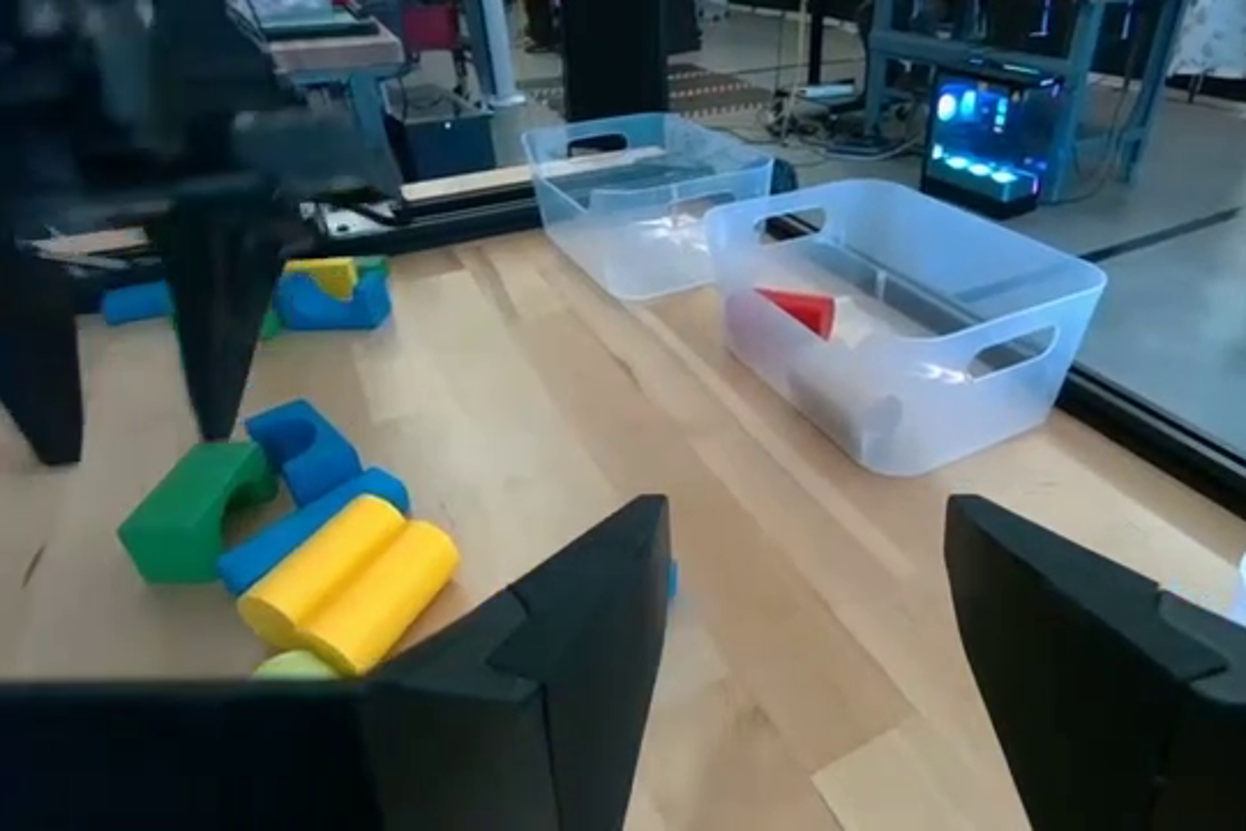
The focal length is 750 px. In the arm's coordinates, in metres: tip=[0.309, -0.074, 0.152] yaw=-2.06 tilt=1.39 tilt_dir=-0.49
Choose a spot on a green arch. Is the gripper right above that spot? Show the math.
Green arch: at (197, 502)
Spot straight below the gripper: below the image
Gap right in the image ≈ -0.242 m
Gap up in the image ≈ 0.167 m
Image right, in the arm's axes = (cos(yaw), sin(yaw)) = (cos(-2.06), sin(-2.06)) = (-0.470, -0.883)
Image up, in the arm's axes = (-sin(yaw), cos(yaw)) = (0.883, -0.470)
Move = gap right · image right + gap up · image up = -0.242 · (-0.470, -0.883) + 0.167 · (0.883, -0.470) = (0.261, 0.135) m
Target = tip + move = (0.309, -0.074) + (0.261, 0.135) = (0.570, 0.061) m
Length of the move = √(0.261² + 0.135²) = 0.294 m
Lined up (within 0.02 m)? 0.294 ≥ 0.02, so no
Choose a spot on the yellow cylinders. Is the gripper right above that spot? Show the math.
Yellow cylinders: at (349, 573)
Spot straight below the gripper: below the image
Gap right in the image ≈ -0.163 m
Gap up in the image ≈ 0.131 m
Image right, in the arm's axes = (cos(yaw), sin(yaw)) = (cos(-2.06), sin(-2.06)) = (-0.470, -0.883)
Image up, in the arm's axes = (-sin(yaw), cos(yaw)) = (0.883, -0.470)
Move = gap right · image right + gap up · image up = -0.163 · (-0.470, -0.883) + 0.131 · (0.883, -0.470) = (0.192, 0.082) m
Target = tip + move = (0.309, -0.074) + (0.192, 0.082) = (0.501, 0.008) m
Length of the move = √(0.192² + 0.082²) = 0.209 m
Lined up (within 0.02 m)? 0.209 ≥ 0.02, so no
